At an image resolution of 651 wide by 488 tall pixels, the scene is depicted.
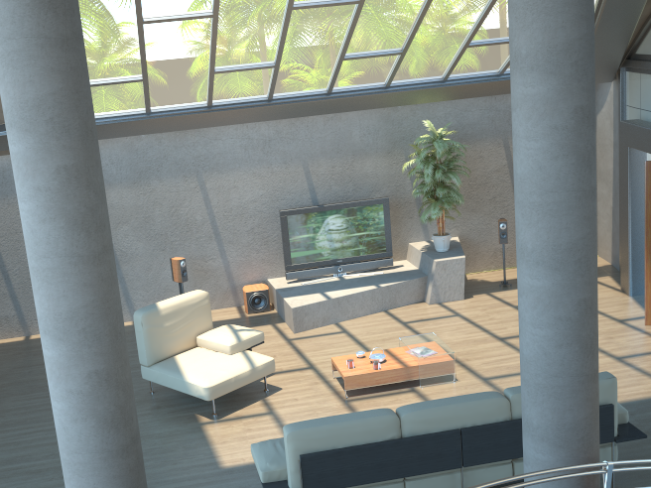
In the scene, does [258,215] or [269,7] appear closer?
[269,7]

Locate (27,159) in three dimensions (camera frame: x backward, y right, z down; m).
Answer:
(-3.63, -1.25, -0.36)

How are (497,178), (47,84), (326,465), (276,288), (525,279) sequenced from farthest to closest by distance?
(497,178), (276,288), (326,465), (525,279), (47,84)

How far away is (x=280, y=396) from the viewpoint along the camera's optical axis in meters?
9.46

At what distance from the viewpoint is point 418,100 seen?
11769mm

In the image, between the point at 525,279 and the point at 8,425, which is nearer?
the point at 525,279

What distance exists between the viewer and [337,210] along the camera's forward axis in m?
12.4

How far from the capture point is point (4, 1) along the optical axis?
137 inches

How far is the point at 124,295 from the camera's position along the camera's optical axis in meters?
12.4

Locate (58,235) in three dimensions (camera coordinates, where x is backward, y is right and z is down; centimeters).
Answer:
(-369, -114, -4)

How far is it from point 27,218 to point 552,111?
94.3 inches

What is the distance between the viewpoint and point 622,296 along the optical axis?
39.0 ft

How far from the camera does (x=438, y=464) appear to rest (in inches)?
265

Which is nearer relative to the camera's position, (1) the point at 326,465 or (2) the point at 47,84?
(2) the point at 47,84

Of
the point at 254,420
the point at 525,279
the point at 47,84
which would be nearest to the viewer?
the point at 47,84

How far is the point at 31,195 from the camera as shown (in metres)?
3.67

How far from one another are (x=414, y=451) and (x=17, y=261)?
24.2 feet

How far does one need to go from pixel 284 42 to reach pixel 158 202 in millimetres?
3594

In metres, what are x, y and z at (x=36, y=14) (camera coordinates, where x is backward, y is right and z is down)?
(-3.49, -1.17, -0.93)

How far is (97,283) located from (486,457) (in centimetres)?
400

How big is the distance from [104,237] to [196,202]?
858 centimetres

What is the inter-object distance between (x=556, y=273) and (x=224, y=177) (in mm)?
8542

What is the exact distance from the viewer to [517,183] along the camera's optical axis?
4.31 meters
